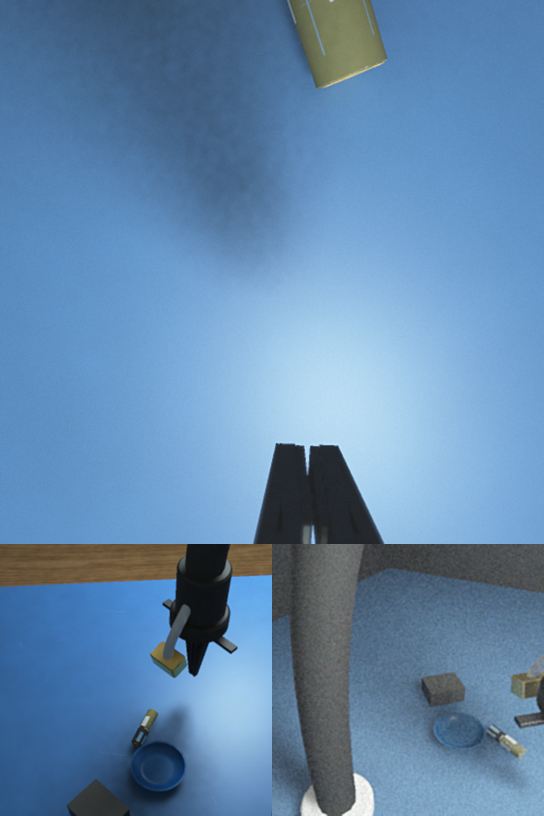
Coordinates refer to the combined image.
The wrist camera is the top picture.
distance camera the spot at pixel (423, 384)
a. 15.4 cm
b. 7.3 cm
a
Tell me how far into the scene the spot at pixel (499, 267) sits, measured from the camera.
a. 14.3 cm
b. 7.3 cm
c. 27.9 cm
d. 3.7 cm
a
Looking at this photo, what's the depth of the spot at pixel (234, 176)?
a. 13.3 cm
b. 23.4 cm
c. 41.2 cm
a
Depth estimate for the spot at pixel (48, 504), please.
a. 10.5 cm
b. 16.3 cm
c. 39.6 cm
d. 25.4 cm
b
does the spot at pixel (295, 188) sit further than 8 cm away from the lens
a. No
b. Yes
b
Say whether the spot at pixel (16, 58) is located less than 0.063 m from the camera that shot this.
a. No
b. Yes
a
